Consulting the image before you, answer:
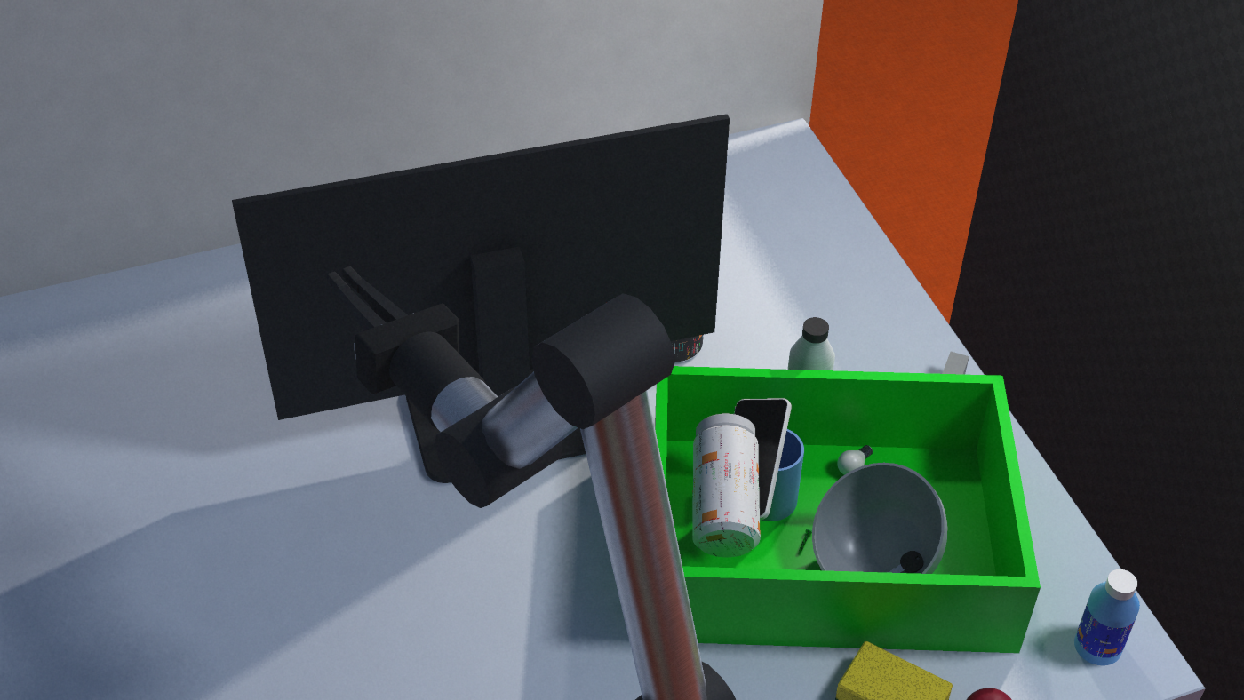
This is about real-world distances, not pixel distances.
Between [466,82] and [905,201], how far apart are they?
1.666m

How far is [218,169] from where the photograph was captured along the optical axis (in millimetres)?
2131

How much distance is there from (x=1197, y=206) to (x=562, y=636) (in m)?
1.019

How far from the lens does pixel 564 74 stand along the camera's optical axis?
2.220 metres

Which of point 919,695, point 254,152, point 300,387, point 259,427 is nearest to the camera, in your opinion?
point 919,695

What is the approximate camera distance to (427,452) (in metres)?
1.958

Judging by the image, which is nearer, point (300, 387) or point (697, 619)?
point (697, 619)

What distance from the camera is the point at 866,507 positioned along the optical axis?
6.108 feet

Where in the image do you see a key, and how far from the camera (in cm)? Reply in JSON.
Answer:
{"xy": [909, 563], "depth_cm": 181.6}

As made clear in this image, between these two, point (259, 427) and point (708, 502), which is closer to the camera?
point (708, 502)

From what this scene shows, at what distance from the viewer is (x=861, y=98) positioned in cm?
387.7

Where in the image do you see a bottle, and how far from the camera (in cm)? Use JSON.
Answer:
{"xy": [1108, 619], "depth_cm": 171.3}

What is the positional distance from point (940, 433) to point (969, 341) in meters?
0.946

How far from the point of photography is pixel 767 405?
185.6cm

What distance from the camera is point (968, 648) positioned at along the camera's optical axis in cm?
177.7

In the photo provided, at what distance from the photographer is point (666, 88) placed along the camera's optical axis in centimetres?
230.0

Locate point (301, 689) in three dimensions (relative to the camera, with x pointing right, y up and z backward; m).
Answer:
(-0.339, -0.359, -1.740)

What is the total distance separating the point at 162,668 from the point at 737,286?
87.8 cm

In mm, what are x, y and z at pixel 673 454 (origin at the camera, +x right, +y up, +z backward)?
(61, -125, -1969)
